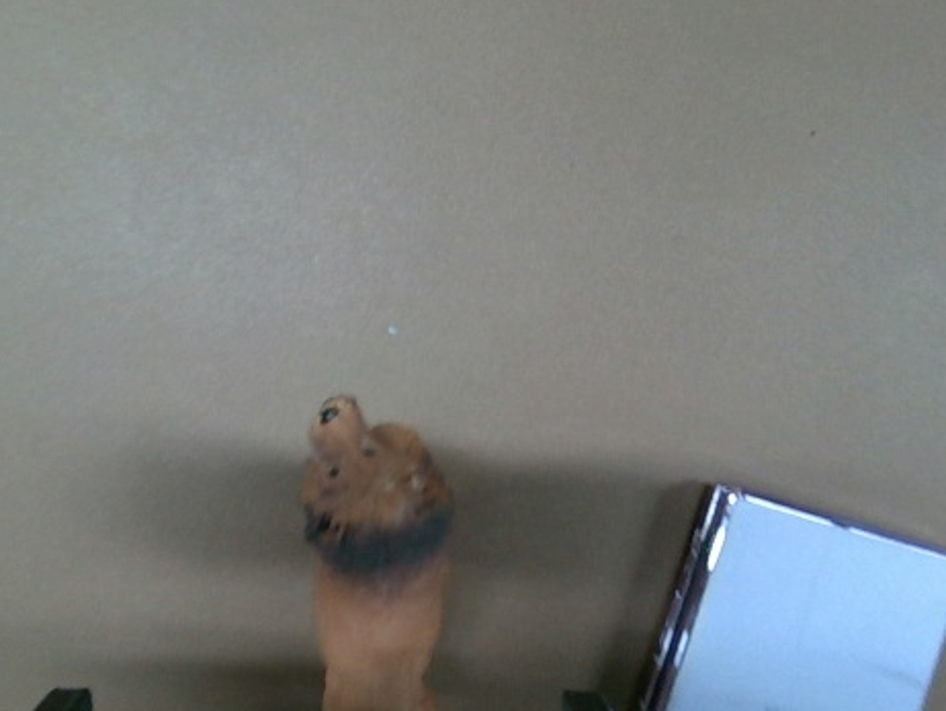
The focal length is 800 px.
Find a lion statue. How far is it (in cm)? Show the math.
Position in the image: (373, 615)
Edges: (316, 606), (445, 606)
Size in pixels = 445 - 316 = 129 px
Physical size ≈ 2.9 cm
Depth = focal length × physical size / size in pixels = 800 × 2.9 / 129 = 18.0 cm
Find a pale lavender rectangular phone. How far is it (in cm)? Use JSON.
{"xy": [799, 658], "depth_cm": 22.9}
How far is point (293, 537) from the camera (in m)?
0.226
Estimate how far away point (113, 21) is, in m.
0.214
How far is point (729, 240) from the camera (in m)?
0.225
